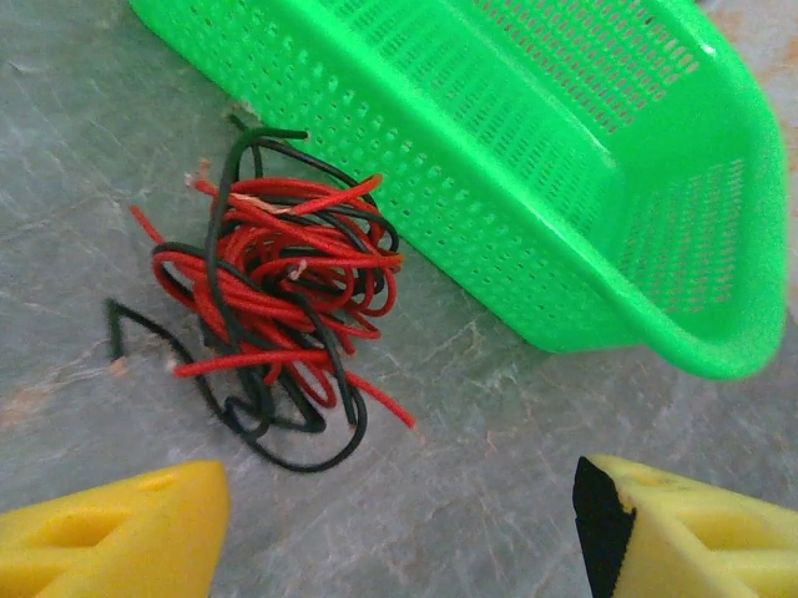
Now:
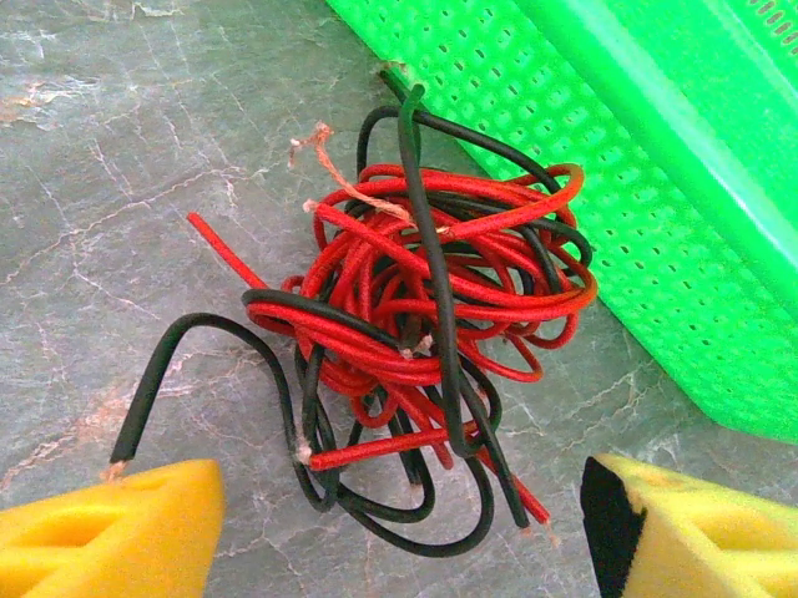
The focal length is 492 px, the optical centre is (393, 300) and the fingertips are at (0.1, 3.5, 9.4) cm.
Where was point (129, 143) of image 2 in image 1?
[18, 176]
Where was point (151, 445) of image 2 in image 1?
[72, 419]
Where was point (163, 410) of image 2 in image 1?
[77, 391]
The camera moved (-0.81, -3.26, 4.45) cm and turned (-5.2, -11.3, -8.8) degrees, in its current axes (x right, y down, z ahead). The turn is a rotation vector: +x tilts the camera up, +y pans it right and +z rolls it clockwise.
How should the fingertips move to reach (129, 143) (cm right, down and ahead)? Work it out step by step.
In image 1: (18, 176)
Lens distortion: small
Without the rotation = (18, 176) rotated by (5.2, 11.3, 8.8) degrees = (168, 100)
Disparity in y = 100 − 143 = -43 px
Pixels from centre = 100 − 300 = -200 px
Depth = (focal length × move down − pixels from centre × move ahead) ÷ disparity = (492 × (-3.26) − (-200) × 4.45) ÷ (-43) = (-1603.92 − (-890)) ÷ (-43) = -713.92 ÷ (-43) = 16.6 cm
Right of the camera ≈ -9.1 cm
Down from the camera ≈ -5.3 cm
Offset = (right, down, depth) − fingertips = (-9.1, -5.3, 16.6) − (0.1, 3.5, 9.4) = (-9.2, -8.8, 7.2) cm
Is that point where the fingertips would close? no
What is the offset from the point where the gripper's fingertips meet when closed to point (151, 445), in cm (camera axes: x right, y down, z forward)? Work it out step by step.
In image 1: (72, 419)
Lens distortion: small
Without the rotation = (72, 419) rotated by (5.2, 11.3, 8.8) degrees = (190, 326)
Disparity in y = 326 − 445 = -119 px
Pixels from centre = 326 − 300 = 26 px
Depth = (focal length × move down − pixels from centre × move ahead) ÷ disparity = (492 × (-3.26) − 26 × 4.45) ÷ (-119) = (-1603.92 − 115.7) ÷ (-119) = -1719.62 ÷ (-119) = 14.5 cm
Right of the camera = (x − centre x) × depth ÷ focal length = (151 − 393) × 14.5 ÷ 492 = -7.1 cm
Down from the camera = (y − centre y) × depth ÷ focal length = (445 − 300) × 14.5 ÷ 492 = 4.3 cm
Offset = (right, down, depth) − fingertips = (-7.1, 4.3, 14.5) − (0.1, 3.5, 9.4) = (-7.2, 0.8, 5.1) cm
Is that point where the fingertips would close? no
